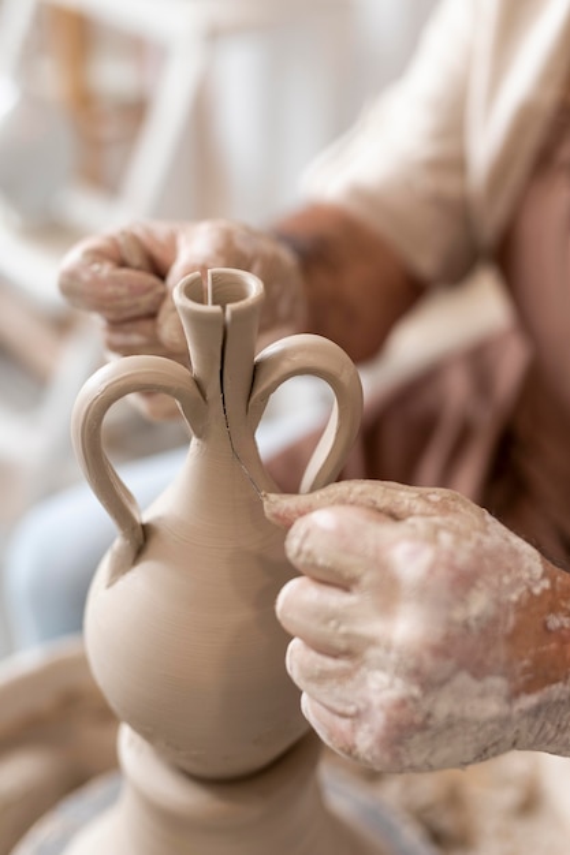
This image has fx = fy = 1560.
[INFO] true width of the vase handle at pixel (93,437) (cm): 5
[INFO] est. length of the clay vase (cm): 20
[INFO] depth reading for the clay vase (cm): 62
